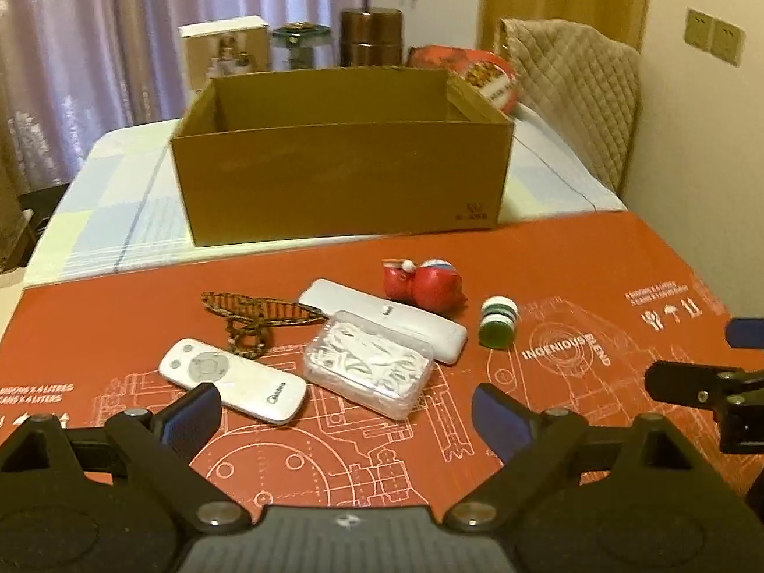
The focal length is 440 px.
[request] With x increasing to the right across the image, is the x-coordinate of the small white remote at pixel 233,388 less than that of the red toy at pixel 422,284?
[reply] Yes
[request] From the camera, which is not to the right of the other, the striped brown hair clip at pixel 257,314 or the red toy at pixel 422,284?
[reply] The striped brown hair clip
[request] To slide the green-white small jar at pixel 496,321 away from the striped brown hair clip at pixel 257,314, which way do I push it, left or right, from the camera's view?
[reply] Right
